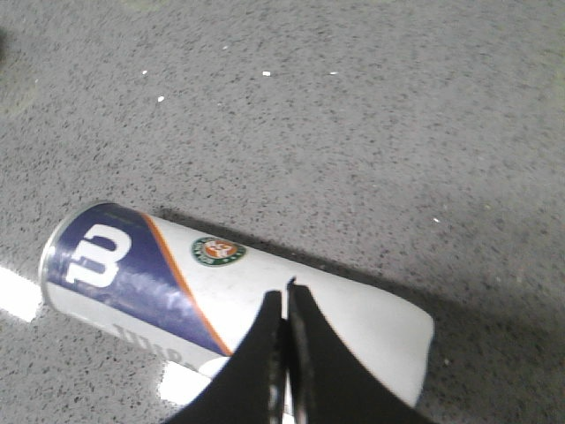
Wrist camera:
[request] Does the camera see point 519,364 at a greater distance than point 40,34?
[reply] no
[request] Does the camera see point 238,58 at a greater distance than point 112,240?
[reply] yes
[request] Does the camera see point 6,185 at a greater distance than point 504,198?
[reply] yes
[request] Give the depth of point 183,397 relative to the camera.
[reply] 0.261 metres, roughly.
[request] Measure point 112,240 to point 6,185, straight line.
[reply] About 0.183 metres apart.
